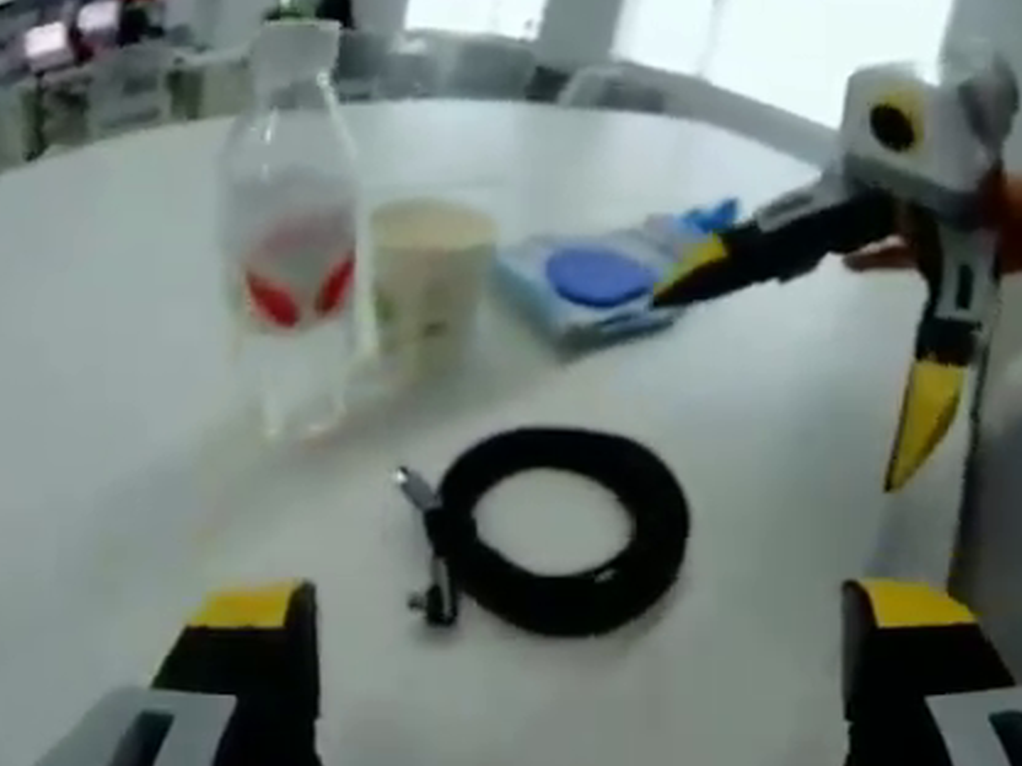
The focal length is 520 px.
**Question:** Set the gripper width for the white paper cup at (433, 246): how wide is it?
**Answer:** 0.055 m

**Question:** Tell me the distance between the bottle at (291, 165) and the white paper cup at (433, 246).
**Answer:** 0.081 m

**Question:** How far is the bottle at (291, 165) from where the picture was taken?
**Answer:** 0.149 m

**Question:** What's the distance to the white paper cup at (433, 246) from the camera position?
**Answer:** 0.221 m

